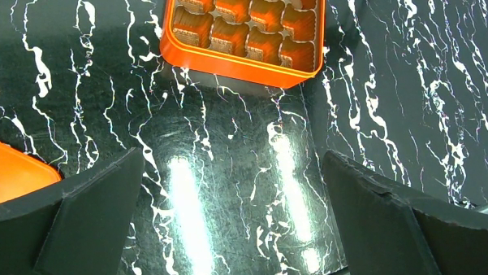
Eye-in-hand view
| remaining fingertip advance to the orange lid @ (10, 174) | 6.5 cm. |
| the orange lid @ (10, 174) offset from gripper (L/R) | Left: 21.0 cm. |
